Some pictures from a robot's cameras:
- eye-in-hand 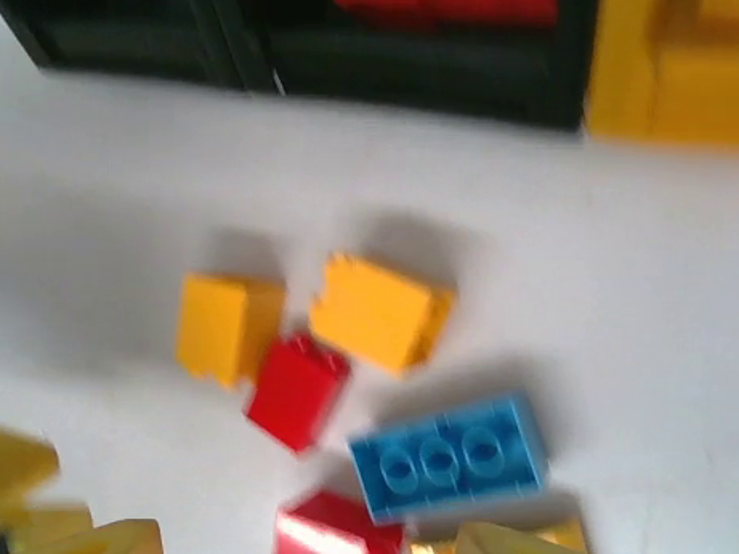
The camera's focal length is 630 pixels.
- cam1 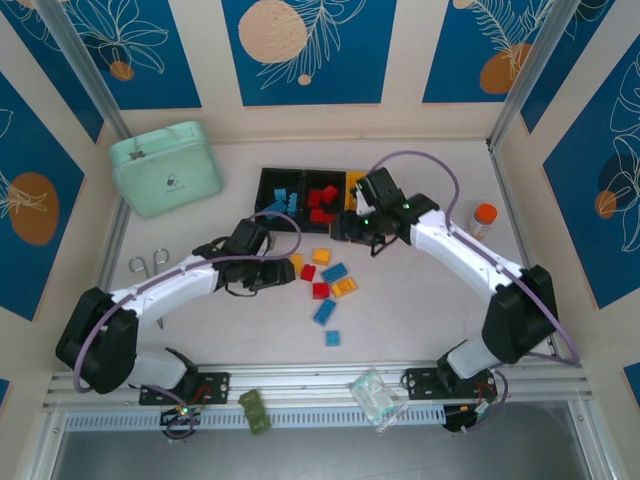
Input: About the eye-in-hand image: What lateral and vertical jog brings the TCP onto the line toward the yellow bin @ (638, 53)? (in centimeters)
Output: 8.3 to the right, then 6.3 up
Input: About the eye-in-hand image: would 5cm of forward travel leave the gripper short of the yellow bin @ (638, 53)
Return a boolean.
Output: true
